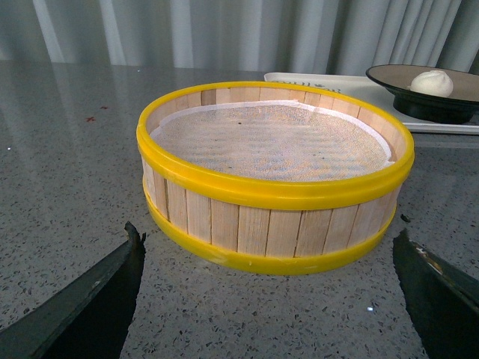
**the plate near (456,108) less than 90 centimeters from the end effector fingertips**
Yes.

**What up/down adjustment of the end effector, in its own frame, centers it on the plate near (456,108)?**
Down: 4.6 centimeters.

